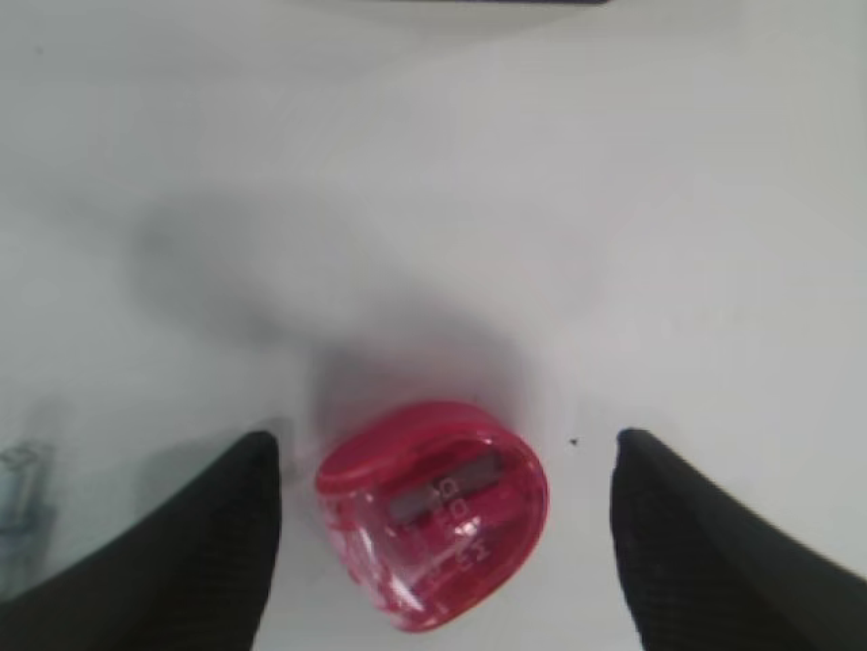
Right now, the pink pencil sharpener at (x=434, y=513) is 6 millimetres from the gripper tips.
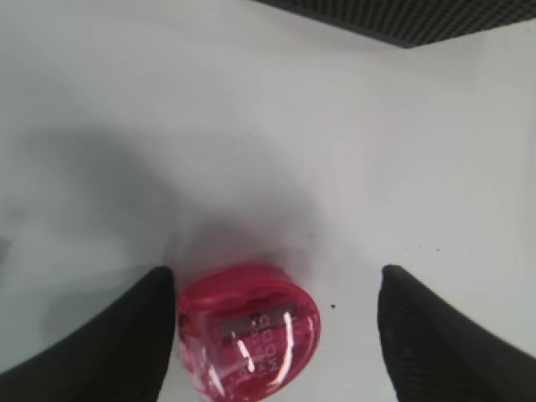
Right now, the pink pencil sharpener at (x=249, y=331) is 12 millimetres from the gripper tips.
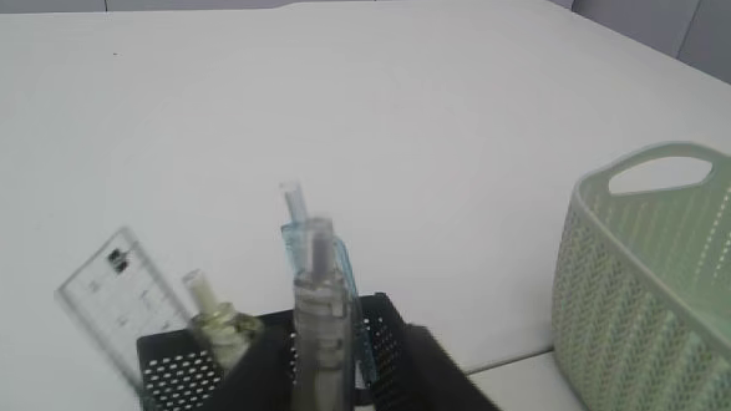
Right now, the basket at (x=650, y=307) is 156 millimetres from the gripper tips.
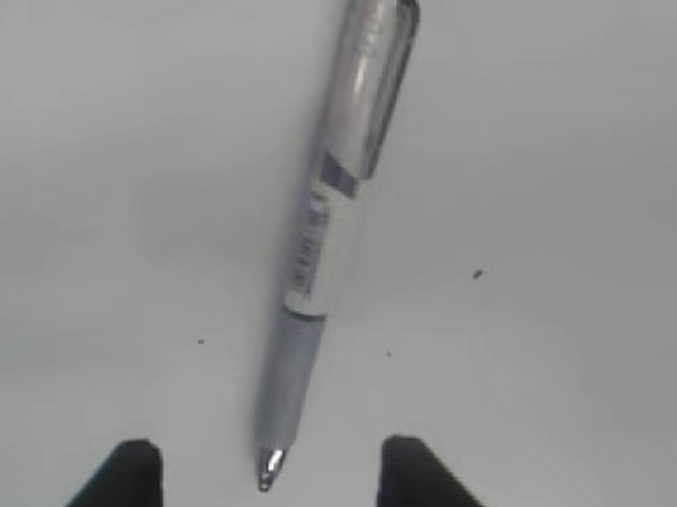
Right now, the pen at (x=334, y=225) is 95 millimetres from the gripper tips.
